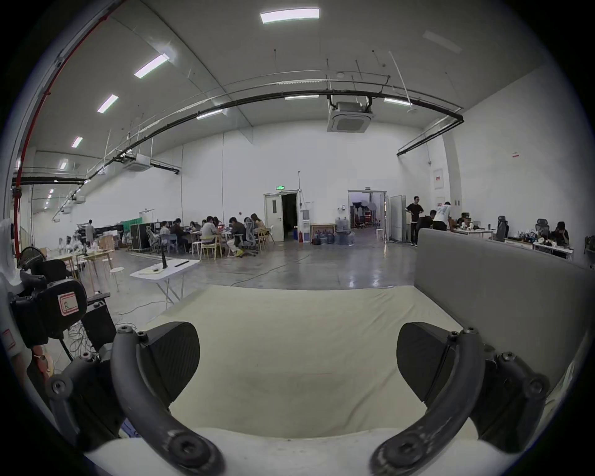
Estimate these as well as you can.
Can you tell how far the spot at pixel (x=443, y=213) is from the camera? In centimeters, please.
about 358.0 centimeters

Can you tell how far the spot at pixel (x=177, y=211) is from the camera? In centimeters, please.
about 771.1 centimeters

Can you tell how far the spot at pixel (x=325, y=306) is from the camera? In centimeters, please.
about 119.4 centimeters

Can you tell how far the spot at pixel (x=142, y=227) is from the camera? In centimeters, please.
about 589.8 centimeters

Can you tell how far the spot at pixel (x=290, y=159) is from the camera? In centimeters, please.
about 698.0 centimeters

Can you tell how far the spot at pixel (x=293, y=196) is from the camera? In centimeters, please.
about 760.9 centimeters

